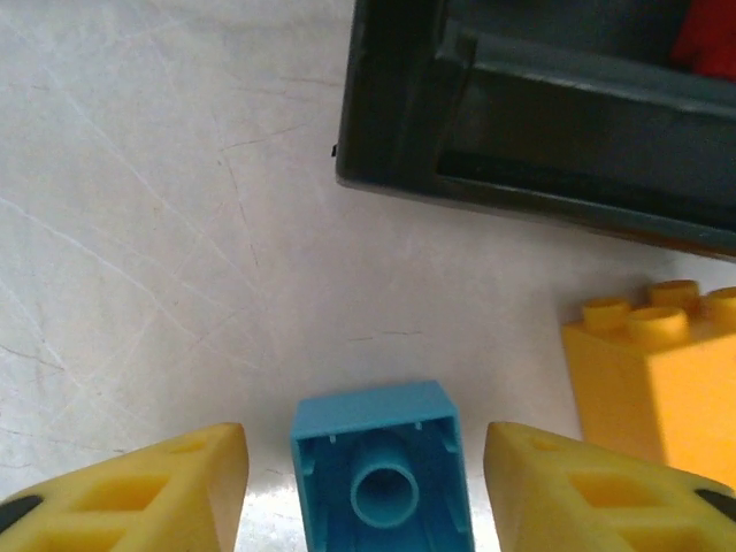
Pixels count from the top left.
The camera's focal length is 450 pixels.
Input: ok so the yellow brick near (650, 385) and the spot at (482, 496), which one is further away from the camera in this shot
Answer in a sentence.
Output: From the camera's viewpoint, the farther of the yellow brick near (650, 385) and the spot at (482, 496) is the spot at (482, 496).
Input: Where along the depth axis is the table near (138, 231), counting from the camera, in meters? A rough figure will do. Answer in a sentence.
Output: From the viewpoint of this photo, the table near (138, 231) is 0.10 meters away.
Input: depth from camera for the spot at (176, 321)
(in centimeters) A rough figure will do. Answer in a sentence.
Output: The camera sees the spot at (176, 321) at a depth of 10 centimeters.
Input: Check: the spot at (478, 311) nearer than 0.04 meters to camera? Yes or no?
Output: no
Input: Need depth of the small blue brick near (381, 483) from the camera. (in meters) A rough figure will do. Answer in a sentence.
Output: The range from the camera to the small blue brick near (381, 483) is 0.09 meters.
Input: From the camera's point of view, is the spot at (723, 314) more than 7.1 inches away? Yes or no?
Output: no
